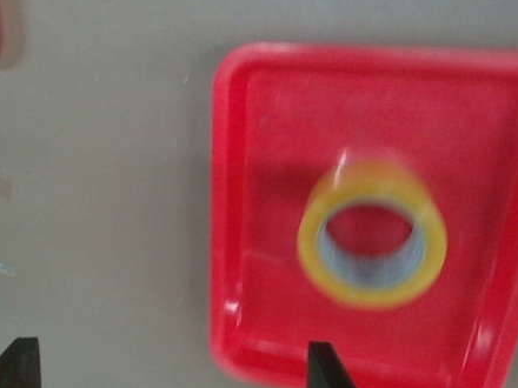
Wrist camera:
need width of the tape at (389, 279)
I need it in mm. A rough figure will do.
110 mm
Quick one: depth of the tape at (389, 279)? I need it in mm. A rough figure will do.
373 mm
